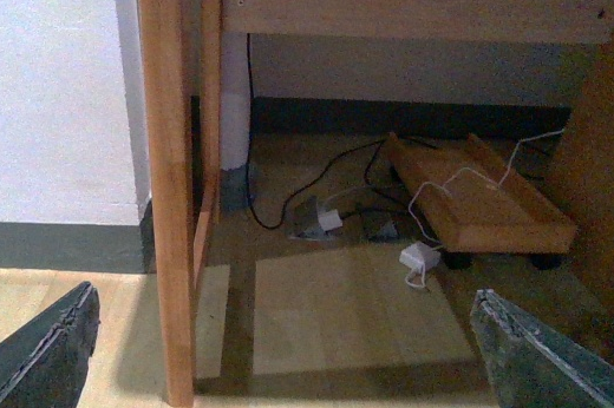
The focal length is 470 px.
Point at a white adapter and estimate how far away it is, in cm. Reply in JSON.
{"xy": [420, 257], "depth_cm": 91.8}
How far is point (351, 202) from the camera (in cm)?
111.7
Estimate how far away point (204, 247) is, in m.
0.741
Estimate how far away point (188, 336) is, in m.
0.540
